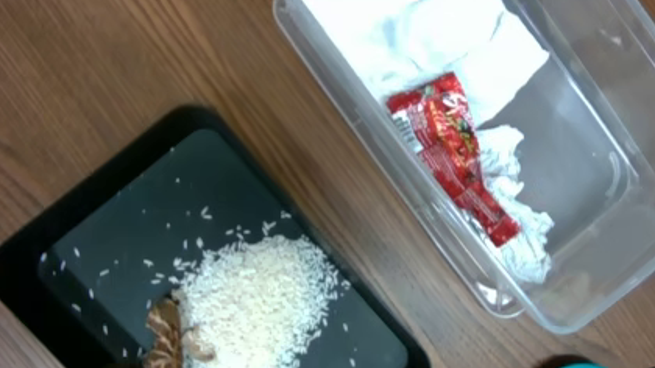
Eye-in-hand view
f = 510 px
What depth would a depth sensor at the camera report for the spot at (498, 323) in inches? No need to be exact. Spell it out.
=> sixteen inches
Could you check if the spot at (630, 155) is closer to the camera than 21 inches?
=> yes
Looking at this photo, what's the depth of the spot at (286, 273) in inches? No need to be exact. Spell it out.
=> sixteen inches
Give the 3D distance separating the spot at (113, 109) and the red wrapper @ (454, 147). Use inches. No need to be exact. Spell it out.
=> ten inches
